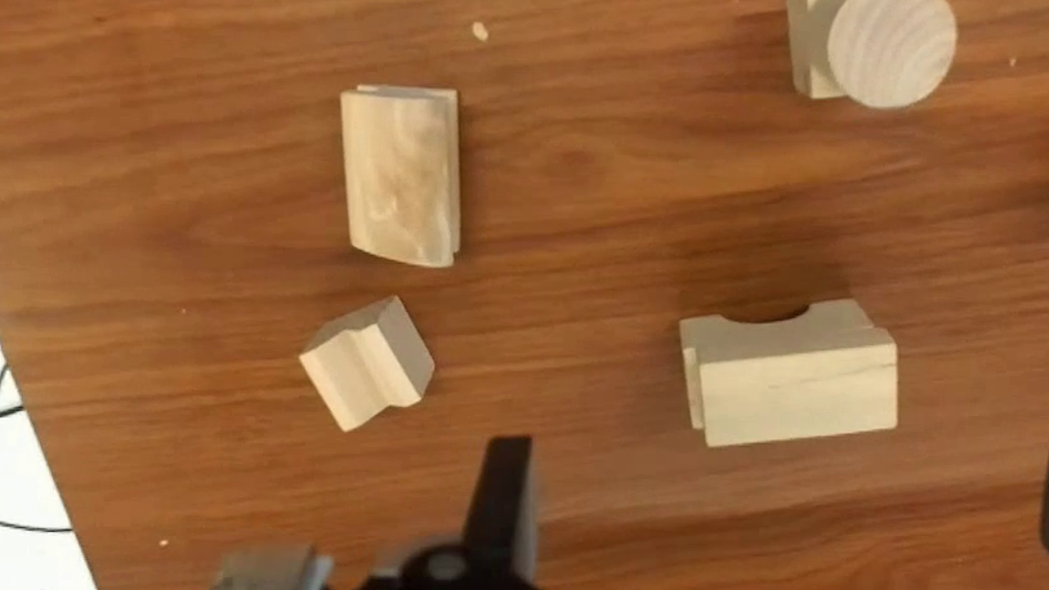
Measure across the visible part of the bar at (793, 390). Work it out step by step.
Real size ≈ 3.9 cm
Edge pixels: (785, 321), (799, 438)
Size in pixels = sqrt((799 - 785)^2 + (438 - 321)^2) = 118 px
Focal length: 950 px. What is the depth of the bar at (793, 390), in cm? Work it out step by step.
Distance from the camera = focal length * real size / size in pixels = 950 * 3.9 / 118 = 31.4 cm
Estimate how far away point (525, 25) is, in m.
0.300
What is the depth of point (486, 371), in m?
0.345
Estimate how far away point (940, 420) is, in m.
0.352
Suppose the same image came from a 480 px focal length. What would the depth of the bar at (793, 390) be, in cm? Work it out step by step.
Distance from the camera = focal length * real size / size in pixels = 480 * 3.9 / 118 = 15.9 cm
